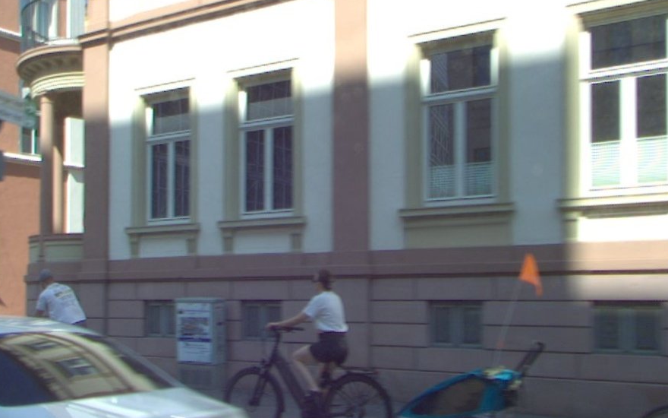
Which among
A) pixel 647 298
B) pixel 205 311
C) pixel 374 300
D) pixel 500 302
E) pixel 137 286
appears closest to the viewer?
pixel 647 298

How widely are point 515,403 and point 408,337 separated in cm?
383

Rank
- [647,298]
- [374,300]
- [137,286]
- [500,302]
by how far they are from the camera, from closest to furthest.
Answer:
[647,298] < [500,302] < [374,300] < [137,286]

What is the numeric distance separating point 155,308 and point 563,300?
6.47 metres

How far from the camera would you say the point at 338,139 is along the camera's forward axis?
10.9 m

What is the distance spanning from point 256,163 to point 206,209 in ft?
3.51

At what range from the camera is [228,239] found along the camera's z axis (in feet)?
38.0

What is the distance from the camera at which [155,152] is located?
12882 mm

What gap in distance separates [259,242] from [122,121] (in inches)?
138

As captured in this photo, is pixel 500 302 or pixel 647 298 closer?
pixel 647 298

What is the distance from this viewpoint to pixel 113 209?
12783 mm

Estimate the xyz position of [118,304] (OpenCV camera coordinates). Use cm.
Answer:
(-374, 157, 1250)

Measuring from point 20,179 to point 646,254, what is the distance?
68.9 feet

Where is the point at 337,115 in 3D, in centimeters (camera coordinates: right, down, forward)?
(3, -127, 1090)

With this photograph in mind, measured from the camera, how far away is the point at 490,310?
968 cm

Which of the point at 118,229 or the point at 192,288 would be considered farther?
the point at 118,229

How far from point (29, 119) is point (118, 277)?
4.91 meters

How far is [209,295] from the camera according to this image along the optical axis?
38.2 ft

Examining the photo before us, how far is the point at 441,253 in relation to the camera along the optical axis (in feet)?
33.0

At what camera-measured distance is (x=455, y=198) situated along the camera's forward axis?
1027 centimetres

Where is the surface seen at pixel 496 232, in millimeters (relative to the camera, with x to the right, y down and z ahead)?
(2046, 303, 9815)

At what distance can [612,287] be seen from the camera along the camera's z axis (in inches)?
357

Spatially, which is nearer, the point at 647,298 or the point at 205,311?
the point at 647,298
